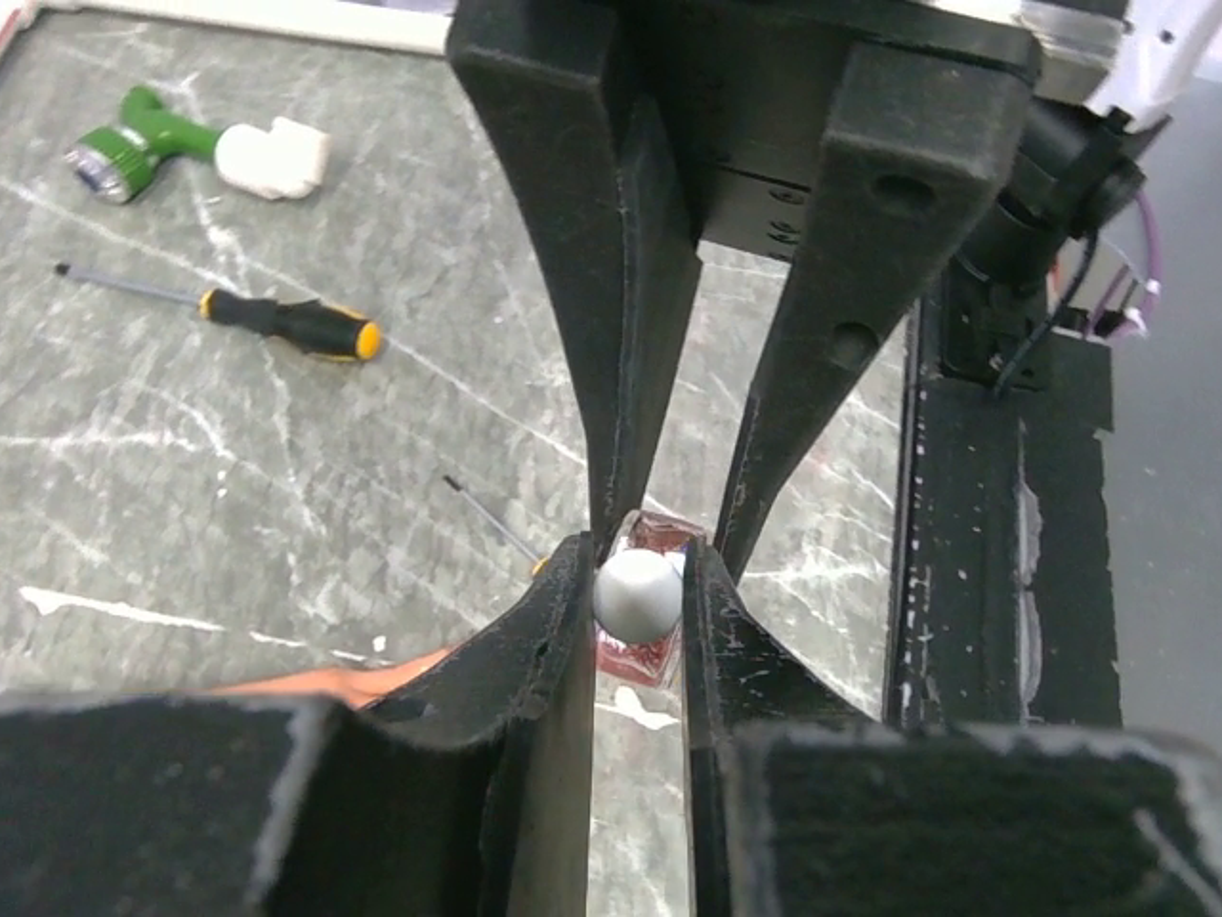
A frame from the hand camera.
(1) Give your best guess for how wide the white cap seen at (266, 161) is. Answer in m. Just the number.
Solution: 0.062
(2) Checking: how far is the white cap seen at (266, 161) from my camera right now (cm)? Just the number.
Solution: 49.6
